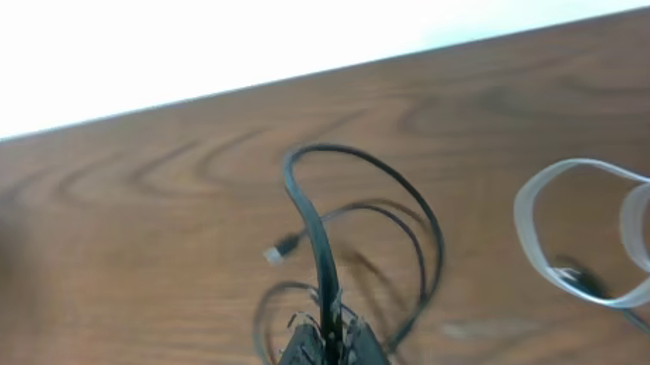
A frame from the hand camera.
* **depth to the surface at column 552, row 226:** 41.5 cm.
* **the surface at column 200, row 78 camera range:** 55.6 cm.
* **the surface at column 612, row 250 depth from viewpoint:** 39.4 cm.
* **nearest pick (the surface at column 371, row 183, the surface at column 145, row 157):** The surface at column 371, row 183.
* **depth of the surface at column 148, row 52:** 51.6 cm.
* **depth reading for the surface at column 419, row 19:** 48.2 cm.
